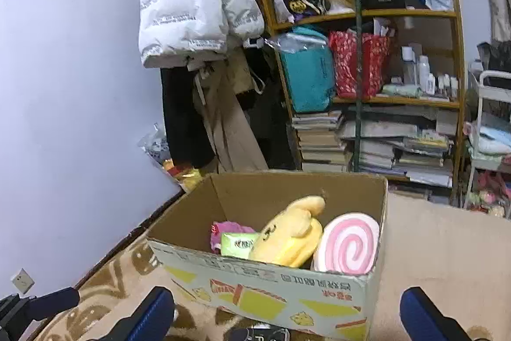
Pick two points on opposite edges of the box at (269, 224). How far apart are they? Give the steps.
Actual span ≈ 17.9 cm
Edge pixels: (254, 318), (278, 171)
Span in the image = sqrt((278 - 254)^2 + (318 - 171)^2) = 149 px
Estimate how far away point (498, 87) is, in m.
0.524
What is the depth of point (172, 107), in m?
0.962
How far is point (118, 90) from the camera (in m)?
0.945
